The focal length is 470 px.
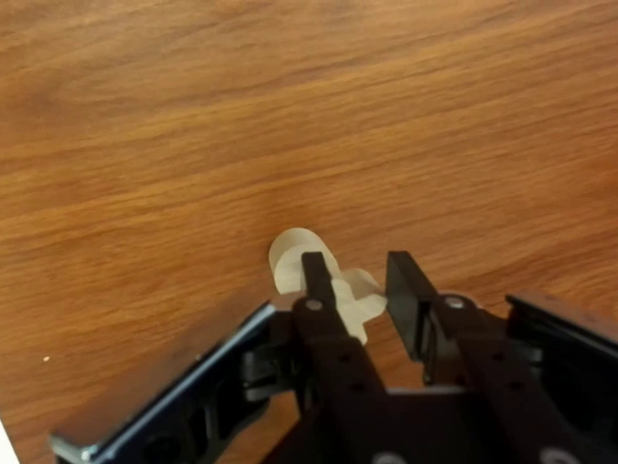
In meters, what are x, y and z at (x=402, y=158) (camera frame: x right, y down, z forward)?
(0.044, -0.034, 0.224)

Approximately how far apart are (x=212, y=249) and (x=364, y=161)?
0.082m

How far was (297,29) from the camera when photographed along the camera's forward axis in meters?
0.204

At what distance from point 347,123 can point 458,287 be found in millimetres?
101

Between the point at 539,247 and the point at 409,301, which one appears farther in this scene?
the point at 539,247

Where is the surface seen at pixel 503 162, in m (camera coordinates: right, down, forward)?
(0.092, -0.033, 0.231)

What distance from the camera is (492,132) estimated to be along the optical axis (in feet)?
0.745

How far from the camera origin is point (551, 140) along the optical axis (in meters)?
0.232

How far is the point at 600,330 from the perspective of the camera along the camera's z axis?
11.3cm

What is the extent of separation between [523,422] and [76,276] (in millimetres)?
196

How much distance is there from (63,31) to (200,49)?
0.056m

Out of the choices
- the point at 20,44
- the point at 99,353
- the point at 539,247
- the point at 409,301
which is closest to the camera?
the point at 409,301

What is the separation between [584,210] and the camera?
0.243 m

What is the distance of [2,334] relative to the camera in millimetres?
214

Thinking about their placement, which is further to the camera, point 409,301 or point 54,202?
point 54,202

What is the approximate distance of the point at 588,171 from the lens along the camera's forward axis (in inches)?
9.37

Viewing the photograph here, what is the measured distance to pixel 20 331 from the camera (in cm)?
21.5
